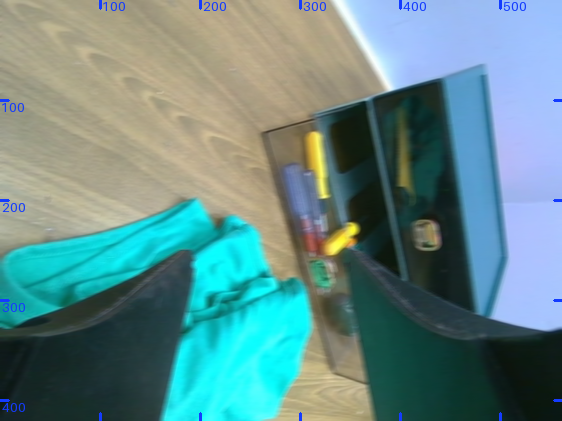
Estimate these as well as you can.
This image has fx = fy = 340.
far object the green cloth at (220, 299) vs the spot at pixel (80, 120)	The green cloth at (220, 299)
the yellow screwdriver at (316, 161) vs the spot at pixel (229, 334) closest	The spot at pixel (229, 334)
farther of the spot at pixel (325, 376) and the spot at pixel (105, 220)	The spot at pixel (325, 376)
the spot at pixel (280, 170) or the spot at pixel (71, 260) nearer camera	The spot at pixel (71, 260)
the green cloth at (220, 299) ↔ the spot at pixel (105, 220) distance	0.113 m
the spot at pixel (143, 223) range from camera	0.265 m
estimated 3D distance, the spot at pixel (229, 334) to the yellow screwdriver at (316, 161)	0.233 m
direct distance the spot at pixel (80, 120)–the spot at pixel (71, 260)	0.097 m
